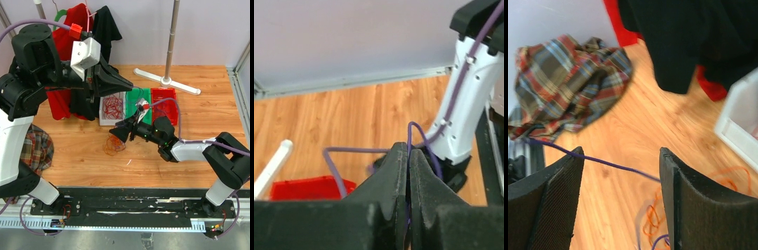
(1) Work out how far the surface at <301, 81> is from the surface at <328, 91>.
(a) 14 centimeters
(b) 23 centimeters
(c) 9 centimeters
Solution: a
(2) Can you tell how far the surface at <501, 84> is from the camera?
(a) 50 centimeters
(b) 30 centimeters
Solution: a
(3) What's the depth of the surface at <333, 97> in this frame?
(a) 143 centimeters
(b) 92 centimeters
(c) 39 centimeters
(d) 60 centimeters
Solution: b
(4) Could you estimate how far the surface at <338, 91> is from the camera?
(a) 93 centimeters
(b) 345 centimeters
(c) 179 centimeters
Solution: a
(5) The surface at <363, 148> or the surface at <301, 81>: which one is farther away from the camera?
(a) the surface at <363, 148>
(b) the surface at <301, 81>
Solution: b
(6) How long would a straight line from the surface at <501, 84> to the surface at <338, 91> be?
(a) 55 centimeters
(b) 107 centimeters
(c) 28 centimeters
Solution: a
